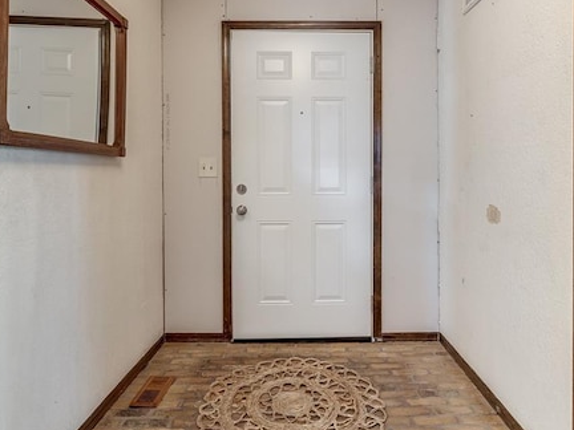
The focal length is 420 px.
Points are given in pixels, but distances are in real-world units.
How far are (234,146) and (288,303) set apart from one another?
1.06 metres

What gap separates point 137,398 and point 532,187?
197cm

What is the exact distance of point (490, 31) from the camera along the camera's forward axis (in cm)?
181

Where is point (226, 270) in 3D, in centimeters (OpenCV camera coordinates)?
(-38, 34, 268)

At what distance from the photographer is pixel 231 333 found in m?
2.73

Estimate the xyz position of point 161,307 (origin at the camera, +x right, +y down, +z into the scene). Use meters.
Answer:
(-0.78, 0.57, 2.68)

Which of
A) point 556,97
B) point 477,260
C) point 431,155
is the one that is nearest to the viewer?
point 556,97

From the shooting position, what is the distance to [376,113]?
8.36ft

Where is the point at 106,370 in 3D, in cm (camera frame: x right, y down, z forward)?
(-82, 70, 197)

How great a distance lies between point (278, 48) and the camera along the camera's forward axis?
8.39 feet

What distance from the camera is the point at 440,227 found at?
261 cm

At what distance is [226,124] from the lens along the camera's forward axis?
2.58m

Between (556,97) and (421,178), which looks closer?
(556,97)

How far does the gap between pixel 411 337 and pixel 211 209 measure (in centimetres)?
151

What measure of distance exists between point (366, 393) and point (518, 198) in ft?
3.80

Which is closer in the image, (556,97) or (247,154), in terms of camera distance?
(556,97)

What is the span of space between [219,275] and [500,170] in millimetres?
1744

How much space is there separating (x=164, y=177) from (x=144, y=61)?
71cm

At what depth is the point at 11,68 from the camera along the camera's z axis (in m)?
1.24

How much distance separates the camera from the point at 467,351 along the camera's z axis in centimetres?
225

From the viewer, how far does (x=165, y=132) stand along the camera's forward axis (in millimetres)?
2607

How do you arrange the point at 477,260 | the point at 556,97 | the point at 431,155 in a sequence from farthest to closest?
the point at 431,155 → the point at 477,260 → the point at 556,97
